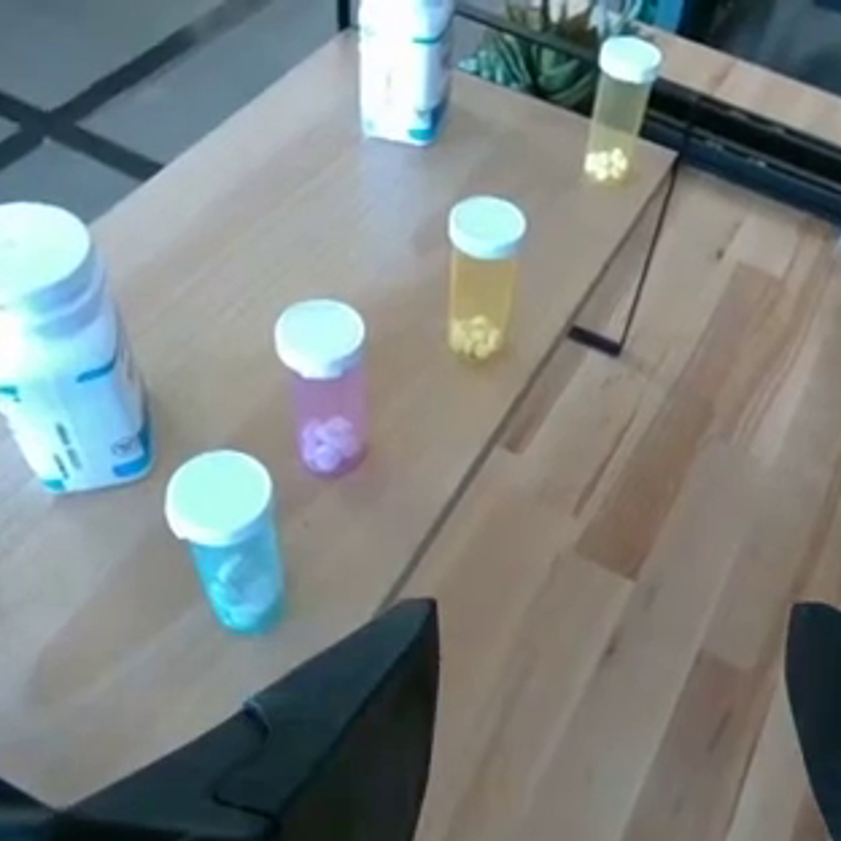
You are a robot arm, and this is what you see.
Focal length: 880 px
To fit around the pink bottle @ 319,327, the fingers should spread 22 mm.
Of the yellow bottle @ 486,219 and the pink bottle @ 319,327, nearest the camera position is the pink bottle.
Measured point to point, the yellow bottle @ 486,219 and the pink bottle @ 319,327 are 78 mm apart.
